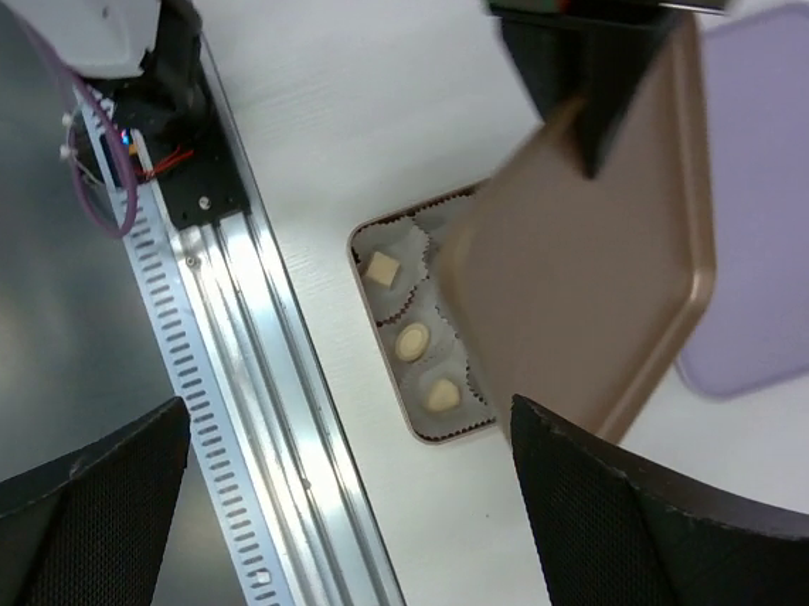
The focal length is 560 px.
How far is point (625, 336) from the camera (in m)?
0.301
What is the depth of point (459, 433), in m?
0.428
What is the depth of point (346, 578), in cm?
48.3
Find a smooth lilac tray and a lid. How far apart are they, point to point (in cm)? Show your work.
Smooth lilac tray: at (747, 346), depth ≈ 47.5 cm
Lid: at (577, 279), depth ≈ 25.8 cm
Difference in the image plane ≈ 24.0 cm
Depth difference = 47.5 − 25.8 = 21.7 cm
Straight-line distance = √(difference in the image plane² + depth difference²) = √(24.0² + 21.7²) = 32.4 cm
